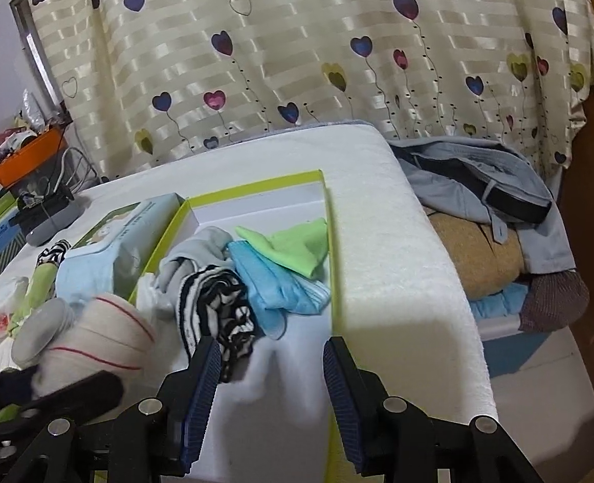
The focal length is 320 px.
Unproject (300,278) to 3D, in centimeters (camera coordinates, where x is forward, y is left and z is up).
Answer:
(20.0, -0.2, -2.4)

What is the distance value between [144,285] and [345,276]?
153 millimetres

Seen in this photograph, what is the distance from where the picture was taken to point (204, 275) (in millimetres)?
182

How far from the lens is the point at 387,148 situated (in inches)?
16.14

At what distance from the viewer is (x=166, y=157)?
2.330 ft

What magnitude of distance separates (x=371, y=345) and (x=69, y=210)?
604mm

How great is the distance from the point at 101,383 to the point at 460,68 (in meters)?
0.81

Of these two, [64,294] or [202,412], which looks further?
[64,294]

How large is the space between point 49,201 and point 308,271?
59.0 cm

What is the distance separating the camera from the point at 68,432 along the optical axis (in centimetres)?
5.4

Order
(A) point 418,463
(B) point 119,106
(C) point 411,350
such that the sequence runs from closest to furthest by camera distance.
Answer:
(A) point 418,463 < (C) point 411,350 < (B) point 119,106

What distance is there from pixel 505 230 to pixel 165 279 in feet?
1.74

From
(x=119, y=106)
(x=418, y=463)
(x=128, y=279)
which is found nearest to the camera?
(x=418, y=463)

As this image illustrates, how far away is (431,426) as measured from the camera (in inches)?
2.57

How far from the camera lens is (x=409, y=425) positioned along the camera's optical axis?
0.07 metres

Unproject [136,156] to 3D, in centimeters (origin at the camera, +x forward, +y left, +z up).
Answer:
(69.4, 39.4, 22.0)

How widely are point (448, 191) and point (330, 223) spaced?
1.292 feet

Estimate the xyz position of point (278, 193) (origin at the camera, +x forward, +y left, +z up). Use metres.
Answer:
(0.318, 0.019, 0.049)

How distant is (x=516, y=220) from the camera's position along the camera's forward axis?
0.45 metres

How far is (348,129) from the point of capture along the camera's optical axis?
1.564 feet

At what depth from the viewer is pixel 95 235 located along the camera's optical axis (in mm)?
249

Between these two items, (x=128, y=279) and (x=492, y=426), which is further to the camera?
(x=128, y=279)

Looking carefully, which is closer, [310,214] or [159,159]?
[310,214]
